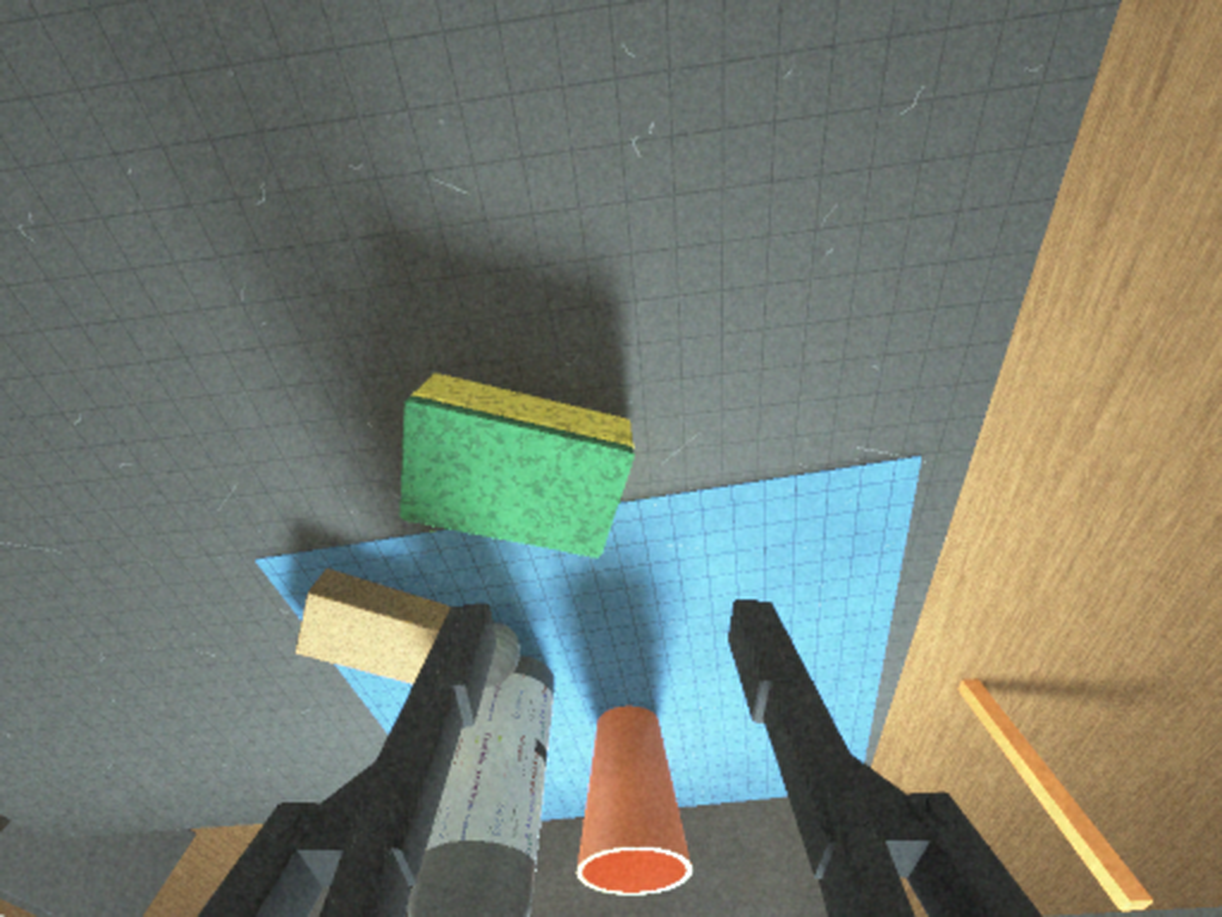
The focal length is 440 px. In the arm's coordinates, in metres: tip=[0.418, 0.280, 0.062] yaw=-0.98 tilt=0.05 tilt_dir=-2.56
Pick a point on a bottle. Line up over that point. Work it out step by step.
Bottle: at (492, 805)
Going straight down, the gripper lands at: (609, 463)
Gap right in the picture ≈ -0.067 m
Gap up in the picture ≈ -0.182 m
Picture right, in the arm's axes = (cos(yaw), sin(yaw)) = (cos(-0.98), sin(-0.98)) = (0.557, -0.830)
Picture up, in the arm's axes = (-sin(yaw), cos(yaw)) = (0.830, 0.557)
Move = gap right · picture right + gap up · picture up = -0.067 · (0.557, -0.830) + (-0.182) · (0.830, 0.557) = (-0.188, -0.046) m
New position = tip + move = (0.418, 0.280) + (-0.188, -0.046) = (0.230, 0.234) m
Length of the move = √((-0.188)² + (-0.046)²) = 0.194 m
Already lined up (within 0.02 m)? 0.194 ≥ 0.02, so no
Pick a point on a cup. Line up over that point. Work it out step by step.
Cup: at (631, 810)
Going straight down, the gripper lands at: (609, 463)
Gap right in the picture ≈ 0.011 m
Gap up in the picture ≈ -0.237 m
Picture right, in the arm's axes = (cos(yaw), sin(yaw)) = (cos(-0.98), sin(-0.98)) = (0.557, -0.830)
Picture up, in the arm's axes = (-sin(yaw), cos(yaw)) = (0.830, 0.557)
Move = gap right · picture right + gap up · picture up = 0.011 · (0.557, -0.830) + (-0.237) · (0.830, 0.557) = (-0.191, -0.141) m
New position = tip + move = (0.418, 0.280) + (-0.191, -0.141) = (0.227, 0.139) m
Length of the move = √((-0.191)² + (-0.141)²) = 0.237 m
Already lined up (within 0.02 m)? 0.237 ≥ 0.02, so no
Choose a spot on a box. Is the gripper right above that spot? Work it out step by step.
Box: at (368, 626)
Going straight down, the gripper lands at: (609, 463)
Gap right in the picture ≈ -0.152 m
Gap up in the picture ≈ -0.124 m
Picture right, in the arm's axes = (cos(yaw), sin(yaw)) = (cos(-0.98), sin(-0.98)) = (0.557, -0.830)
Picture up, in the arm's axes = (-sin(yaw), cos(yaw)) = (0.830, 0.557)
Move = gap right · picture right + gap up · picture up = -0.152 · (0.557, -0.830) + (-0.124) · (0.830, 0.557) = (-0.188, 0.057) m
New position = tip + move = (0.418, 0.280) + (-0.188, 0.057) = (0.230, 0.337) m
Length of the move = √((-0.188)² + 0.057²) = 0.196 m
Lined up (within 0.02 m)? 0.196 ≥ 0.02, so no
